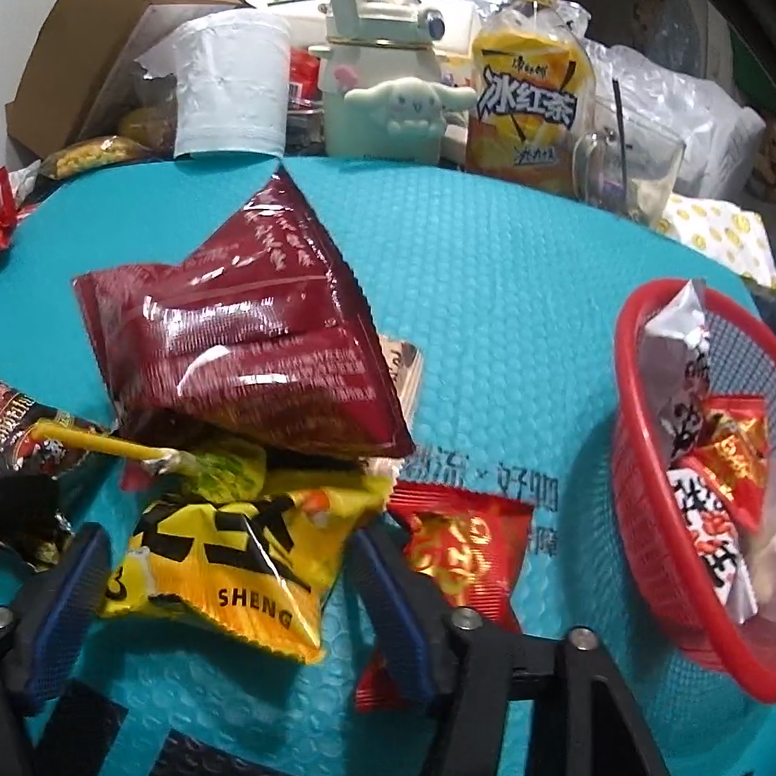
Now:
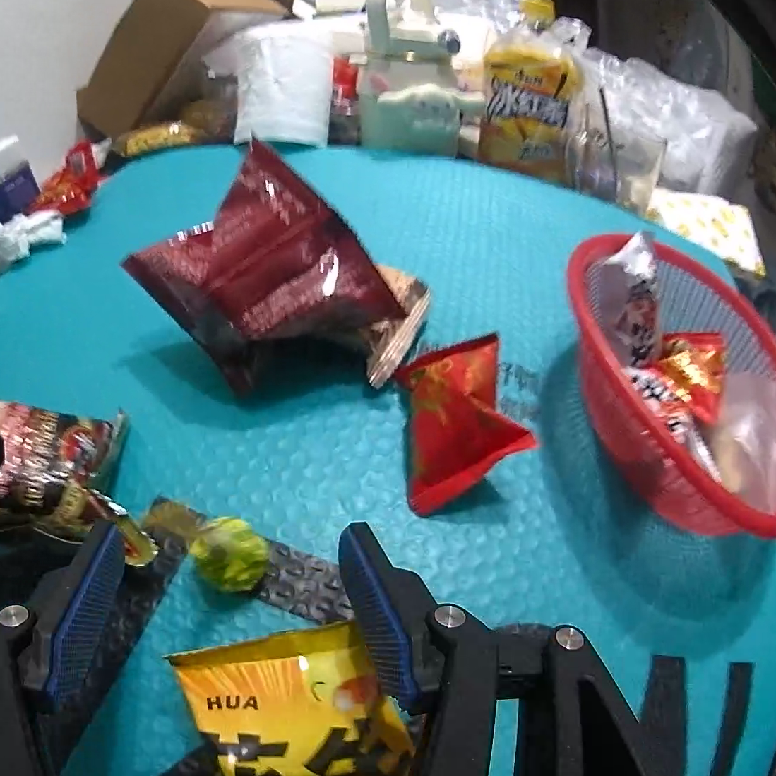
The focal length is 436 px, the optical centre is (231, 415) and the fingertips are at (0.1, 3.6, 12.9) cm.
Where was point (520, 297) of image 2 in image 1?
[533, 357]
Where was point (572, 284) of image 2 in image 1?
[620, 357]
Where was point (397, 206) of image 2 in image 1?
[374, 229]
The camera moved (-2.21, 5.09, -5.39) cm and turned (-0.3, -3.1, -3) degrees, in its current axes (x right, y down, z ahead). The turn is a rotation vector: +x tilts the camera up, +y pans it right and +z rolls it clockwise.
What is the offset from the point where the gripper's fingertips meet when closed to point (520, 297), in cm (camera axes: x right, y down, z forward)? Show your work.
Match in image 1: (533, 357)
Lens distortion: too large to triangulate
Estimated depth ≈ 20.8 cm
Right of the camera ≈ 16.9 cm
Down from the camera ≈ -6.9 cm
Offset = (right, down, depth) - fingertips = (16.9, -6.9, 20.8) - (0.1, 3.6, 12.9) = (16.8, -10.5, 7.9) cm
Is that point where the fingertips would close? no
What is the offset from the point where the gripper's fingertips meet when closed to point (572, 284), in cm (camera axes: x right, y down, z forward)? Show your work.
Match in image 1: (620, 357)
Lens distortion: too large to triangulate
Estimated depth ≈ 13.6 cm
Right of the camera ≈ 14.4 cm
Down from the camera ≈ -5.6 cm
Offset = (right, down, depth) - fingertips = (14.4, -5.6, 13.6) - (0.1, 3.6, 12.9) = (14.3, -9.2, 0.7) cm
Is that point where the fingertips would close? no
